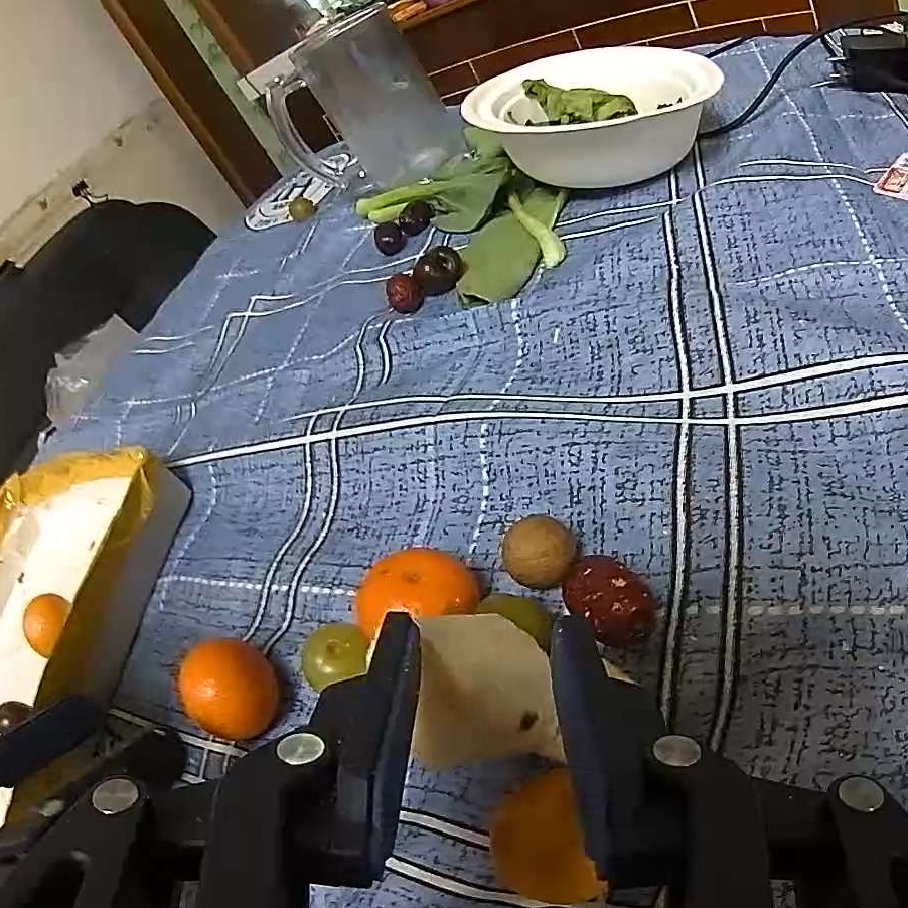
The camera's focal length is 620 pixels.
How wide does the hand have to open to take the rough tan ball-shaped fruit at 536,550? Give it in cm. Return JSON. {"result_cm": 2}
How do the white bowl at 669,87 and the rough tan ball-shaped fruit at 536,550 compare, which is closer to the camera? Return JSON. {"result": "rough tan ball-shaped fruit"}
What is the distance between the dark fruit at 407,295 and the white bowl at 669,87, measured point to point? Give it in cm. Return JSON. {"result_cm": 21}
How far does the dark fruit at 407,295 lie from the point of view of this shot? Give it in cm. Return JSON. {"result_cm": 31}
